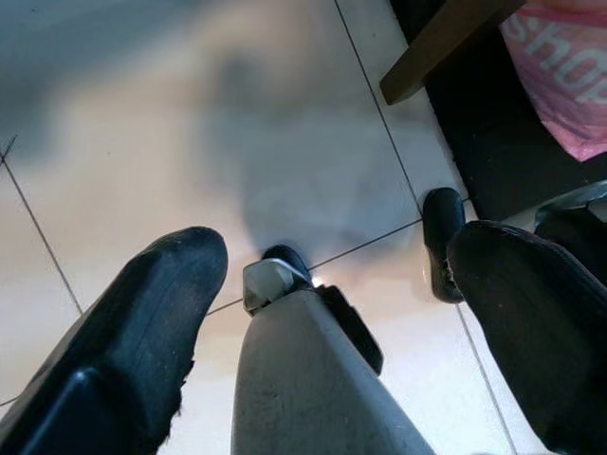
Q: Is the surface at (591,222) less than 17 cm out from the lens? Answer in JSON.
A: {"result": false}
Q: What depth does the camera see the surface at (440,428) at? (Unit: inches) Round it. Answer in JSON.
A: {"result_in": 25}
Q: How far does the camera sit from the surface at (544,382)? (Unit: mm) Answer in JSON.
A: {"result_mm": 70}
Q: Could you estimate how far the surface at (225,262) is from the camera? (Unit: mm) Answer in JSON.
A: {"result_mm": 101}
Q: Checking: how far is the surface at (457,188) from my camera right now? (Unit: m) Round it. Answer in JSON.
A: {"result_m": 0.63}
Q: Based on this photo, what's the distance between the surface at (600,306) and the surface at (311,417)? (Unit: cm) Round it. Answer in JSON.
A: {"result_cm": 9}
